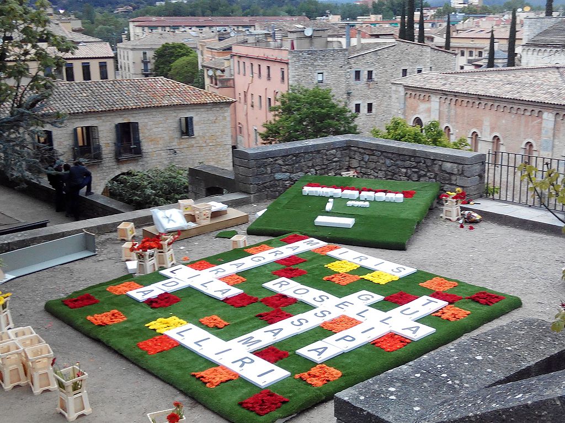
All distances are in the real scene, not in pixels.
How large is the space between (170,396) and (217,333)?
1191mm

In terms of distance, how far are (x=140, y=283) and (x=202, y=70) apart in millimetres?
67791

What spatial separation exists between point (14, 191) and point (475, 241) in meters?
15.6

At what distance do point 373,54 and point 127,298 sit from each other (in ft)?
159

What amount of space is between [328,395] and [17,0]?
1315 cm

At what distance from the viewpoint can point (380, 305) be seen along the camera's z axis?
306 inches

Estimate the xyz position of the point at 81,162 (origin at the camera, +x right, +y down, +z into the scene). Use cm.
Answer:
(-470, -115, 1538)

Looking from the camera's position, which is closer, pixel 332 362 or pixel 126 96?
pixel 332 362

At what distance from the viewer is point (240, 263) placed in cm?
922

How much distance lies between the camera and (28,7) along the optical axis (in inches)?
615

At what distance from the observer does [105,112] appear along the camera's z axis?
31547 mm

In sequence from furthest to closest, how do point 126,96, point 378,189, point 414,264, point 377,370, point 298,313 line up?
point 126,96 > point 378,189 > point 414,264 > point 298,313 > point 377,370

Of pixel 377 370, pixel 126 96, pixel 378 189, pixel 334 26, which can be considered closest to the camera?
pixel 377 370

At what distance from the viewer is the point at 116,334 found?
23.4 ft

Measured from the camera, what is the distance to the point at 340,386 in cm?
594

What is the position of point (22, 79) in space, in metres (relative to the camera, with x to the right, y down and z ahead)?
(-13.67, -6.96, 34.69)

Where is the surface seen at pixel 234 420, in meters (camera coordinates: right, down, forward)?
(-0.40, 1.76, 5.52)

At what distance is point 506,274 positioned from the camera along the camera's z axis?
28.8ft

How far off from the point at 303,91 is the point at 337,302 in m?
30.0

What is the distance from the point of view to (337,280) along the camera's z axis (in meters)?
8.54

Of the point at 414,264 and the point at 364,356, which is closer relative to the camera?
the point at 364,356

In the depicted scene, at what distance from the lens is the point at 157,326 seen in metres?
7.29

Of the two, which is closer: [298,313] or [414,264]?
[298,313]
